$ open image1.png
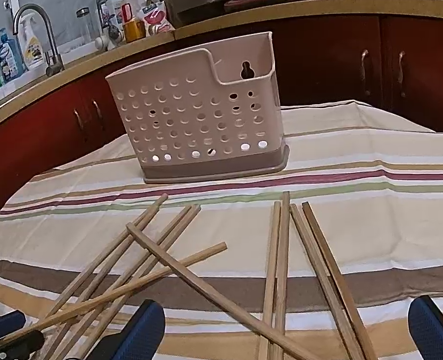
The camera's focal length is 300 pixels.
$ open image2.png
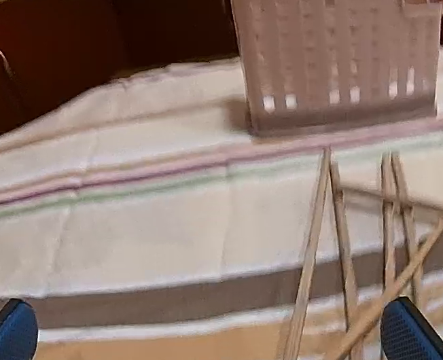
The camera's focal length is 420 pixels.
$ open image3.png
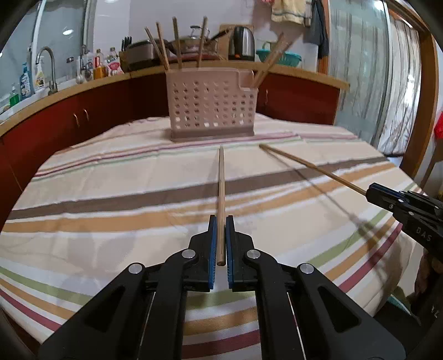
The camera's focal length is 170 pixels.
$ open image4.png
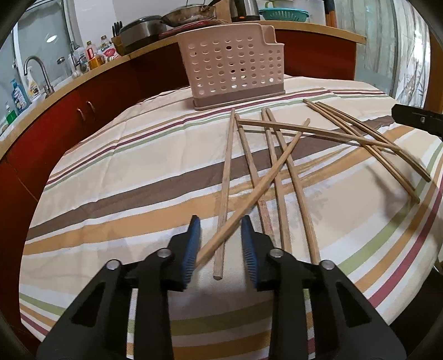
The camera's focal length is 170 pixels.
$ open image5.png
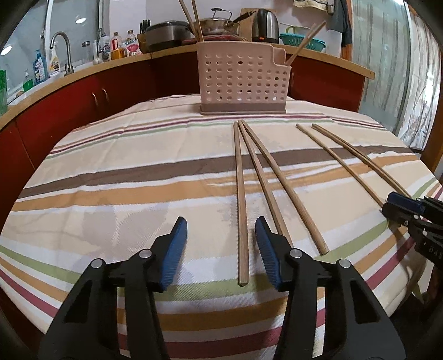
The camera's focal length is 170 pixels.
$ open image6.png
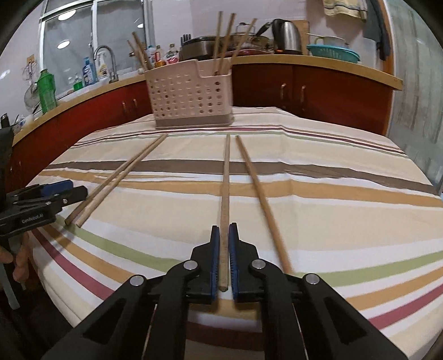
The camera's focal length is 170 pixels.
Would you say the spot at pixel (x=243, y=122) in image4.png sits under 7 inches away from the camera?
no
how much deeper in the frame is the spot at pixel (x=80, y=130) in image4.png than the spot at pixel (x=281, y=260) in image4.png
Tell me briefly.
The gap is 17.1 inches.
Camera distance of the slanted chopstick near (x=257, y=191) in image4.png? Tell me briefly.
I'd estimate 5.7 inches.
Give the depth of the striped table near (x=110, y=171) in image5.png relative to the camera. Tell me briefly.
Estimated at 7.5 inches.
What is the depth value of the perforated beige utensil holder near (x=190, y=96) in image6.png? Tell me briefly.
Approximately 12.6 inches.
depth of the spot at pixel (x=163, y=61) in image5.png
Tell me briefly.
The camera is 29.0 inches from the spot at pixel (x=163, y=61) in image5.png.
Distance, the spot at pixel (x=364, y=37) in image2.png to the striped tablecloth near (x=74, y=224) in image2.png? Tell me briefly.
approx 10.8 inches
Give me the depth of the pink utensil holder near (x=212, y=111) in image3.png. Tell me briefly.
I'd say 12.5 inches.
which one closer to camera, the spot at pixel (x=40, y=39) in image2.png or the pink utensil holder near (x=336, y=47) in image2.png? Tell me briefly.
The pink utensil holder near (x=336, y=47) in image2.png, by the look of it.
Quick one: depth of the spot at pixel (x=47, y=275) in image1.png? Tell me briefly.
Approximately 11.2 inches.
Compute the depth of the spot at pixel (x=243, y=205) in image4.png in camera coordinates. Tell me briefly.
5.4 inches or so.
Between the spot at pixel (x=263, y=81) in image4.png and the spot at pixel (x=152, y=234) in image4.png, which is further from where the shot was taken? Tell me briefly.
The spot at pixel (x=263, y=81) in image4.png, it's more distant.
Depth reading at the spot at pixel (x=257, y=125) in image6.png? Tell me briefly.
Its depth is about 12.9 inches.
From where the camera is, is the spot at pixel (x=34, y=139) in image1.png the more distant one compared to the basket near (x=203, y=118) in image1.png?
yes
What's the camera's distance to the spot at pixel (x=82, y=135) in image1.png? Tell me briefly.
Maybe 33.7 inches.
